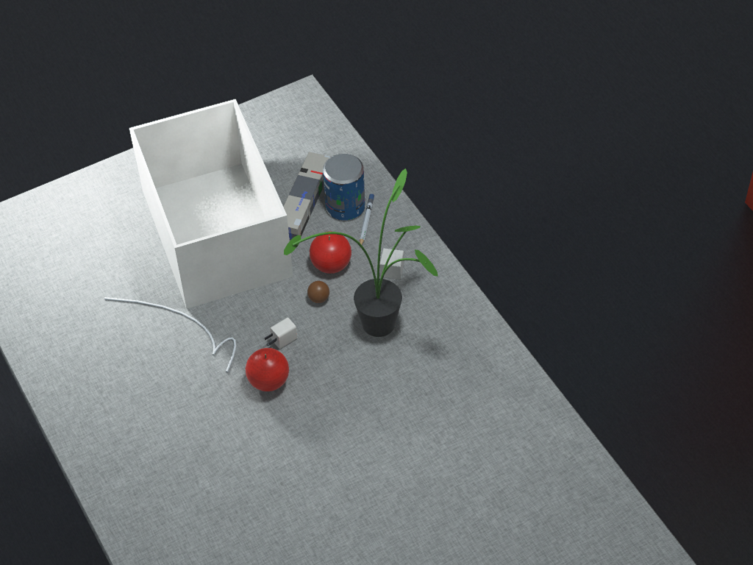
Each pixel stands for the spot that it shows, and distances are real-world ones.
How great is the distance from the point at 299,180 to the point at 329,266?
21.7cm

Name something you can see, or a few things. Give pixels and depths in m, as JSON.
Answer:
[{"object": "cube", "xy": [395, 268], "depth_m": 2.722}, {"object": "can", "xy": [344, 187], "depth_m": 2.756}]

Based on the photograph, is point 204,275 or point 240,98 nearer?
point 204,275

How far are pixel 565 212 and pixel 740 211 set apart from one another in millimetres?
433

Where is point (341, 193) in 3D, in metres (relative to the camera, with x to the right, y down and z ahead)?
(-0.063, -0.162, 2.769)

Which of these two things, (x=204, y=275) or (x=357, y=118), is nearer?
(x=204, y=275)

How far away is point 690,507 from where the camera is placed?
3.263 meters

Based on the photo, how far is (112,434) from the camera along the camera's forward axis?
2.556 metres

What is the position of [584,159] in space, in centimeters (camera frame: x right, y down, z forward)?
(53.1, -31.4, 389.0)

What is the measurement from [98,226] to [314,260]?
1.403 feet

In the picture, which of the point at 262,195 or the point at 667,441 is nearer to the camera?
the point at 262,195

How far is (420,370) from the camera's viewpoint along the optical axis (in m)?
2.623

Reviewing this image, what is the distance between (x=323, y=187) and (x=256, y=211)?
13.9cm

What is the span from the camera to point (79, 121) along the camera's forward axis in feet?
13.150

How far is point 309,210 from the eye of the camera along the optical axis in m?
2.825

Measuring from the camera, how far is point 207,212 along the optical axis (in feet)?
9.349

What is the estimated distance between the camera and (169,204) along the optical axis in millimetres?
2864

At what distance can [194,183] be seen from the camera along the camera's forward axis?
2.896 m
